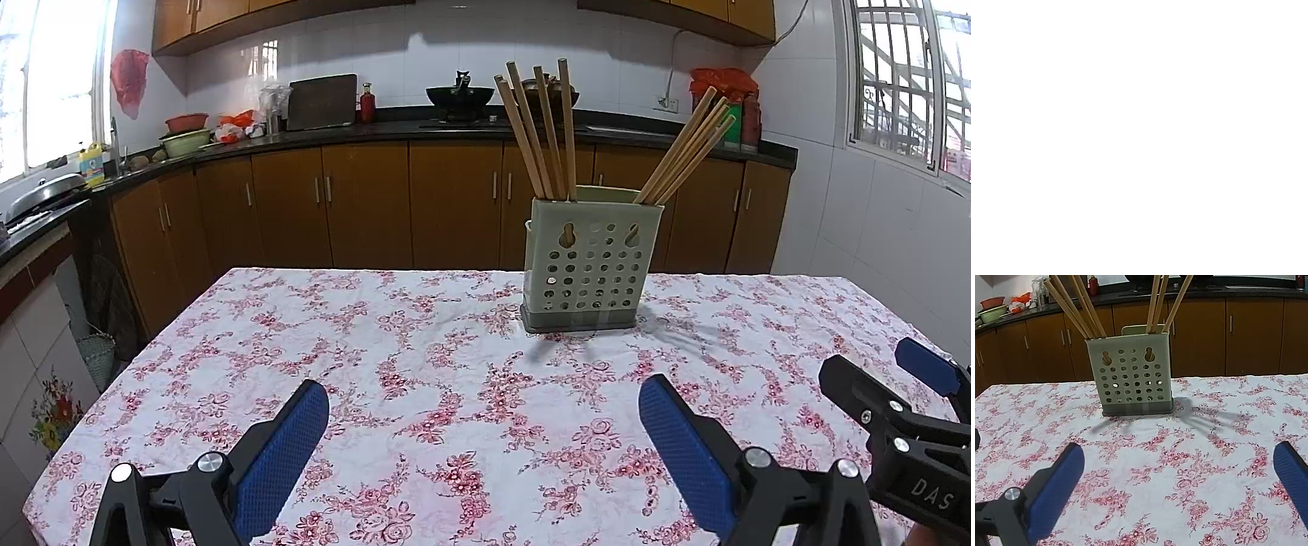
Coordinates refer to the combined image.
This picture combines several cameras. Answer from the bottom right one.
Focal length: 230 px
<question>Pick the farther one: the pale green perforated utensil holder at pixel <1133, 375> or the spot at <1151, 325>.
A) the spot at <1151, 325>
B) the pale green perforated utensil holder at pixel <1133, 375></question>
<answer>B) the pale green perforated utensil holder at pixel <1133, 375></answer>
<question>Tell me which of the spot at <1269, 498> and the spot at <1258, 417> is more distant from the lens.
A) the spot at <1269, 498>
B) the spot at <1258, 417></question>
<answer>B) the spot at <1258, 417></answer>
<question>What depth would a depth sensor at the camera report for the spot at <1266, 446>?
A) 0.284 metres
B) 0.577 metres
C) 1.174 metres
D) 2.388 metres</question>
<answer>A) 0.284 metres</answer>
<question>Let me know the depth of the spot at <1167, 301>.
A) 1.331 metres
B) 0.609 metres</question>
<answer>A) 1.331 metres</answer>
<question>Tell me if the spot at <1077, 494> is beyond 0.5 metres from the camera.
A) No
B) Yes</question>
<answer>A) No</answer>
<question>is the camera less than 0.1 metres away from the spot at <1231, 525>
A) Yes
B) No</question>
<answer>B) No</answer>
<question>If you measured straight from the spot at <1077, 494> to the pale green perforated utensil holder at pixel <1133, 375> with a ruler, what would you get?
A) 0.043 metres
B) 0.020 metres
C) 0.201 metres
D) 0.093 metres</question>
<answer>C) 0.201 metres</answer>
